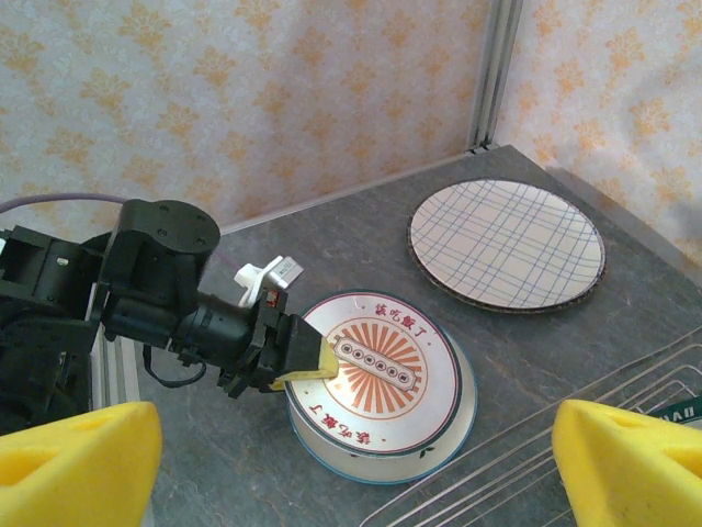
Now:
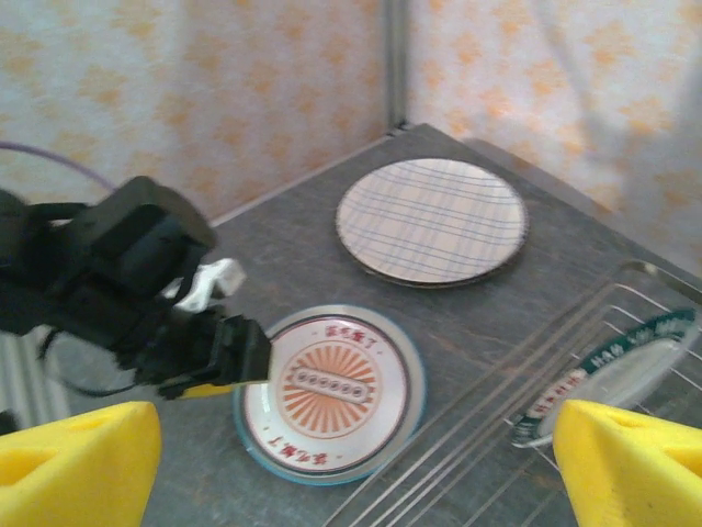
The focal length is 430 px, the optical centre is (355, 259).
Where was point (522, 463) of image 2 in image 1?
[564, 507]
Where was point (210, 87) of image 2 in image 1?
[309, 81]
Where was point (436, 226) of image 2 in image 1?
[508, 250]
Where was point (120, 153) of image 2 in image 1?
[217, 131]
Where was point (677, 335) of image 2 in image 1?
out of view
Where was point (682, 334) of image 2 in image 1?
out of view
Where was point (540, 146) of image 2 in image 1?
[631, 187]
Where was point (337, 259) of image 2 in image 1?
[403, 265]
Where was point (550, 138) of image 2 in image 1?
[643, 180]
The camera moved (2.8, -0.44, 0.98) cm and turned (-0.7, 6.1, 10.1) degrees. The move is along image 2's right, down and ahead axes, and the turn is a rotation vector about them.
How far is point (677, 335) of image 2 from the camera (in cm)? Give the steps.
Same point in image 1: out of view, so can't triangulate
Depth ~ 33.5 cm
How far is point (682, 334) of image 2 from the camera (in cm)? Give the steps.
Same point in image 1: out of view, so can't triangulate
Depth ~ 32.4 cm
